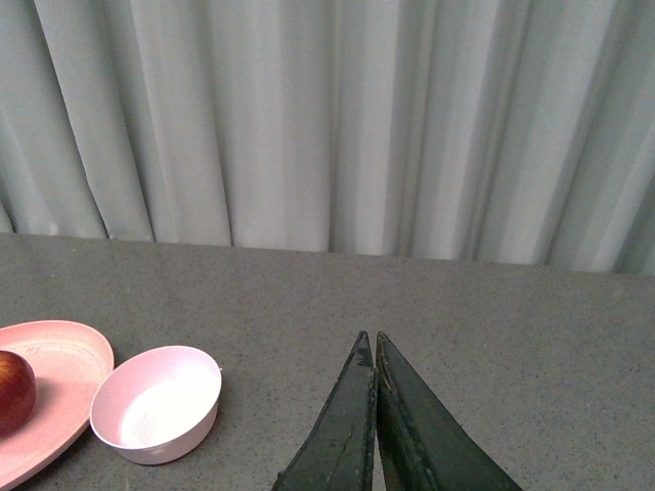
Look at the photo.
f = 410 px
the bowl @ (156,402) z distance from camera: 42.2 centimeters
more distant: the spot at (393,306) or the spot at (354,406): the spot at (393,306)
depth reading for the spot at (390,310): 56.4 centimeters
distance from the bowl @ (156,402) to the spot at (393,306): 31.9 centimeters
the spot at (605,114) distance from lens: 58.2 centimeters
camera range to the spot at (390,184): 64.2 centimeters
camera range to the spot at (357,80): 57.4 centimeters
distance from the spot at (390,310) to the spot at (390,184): 20.3 centimeters
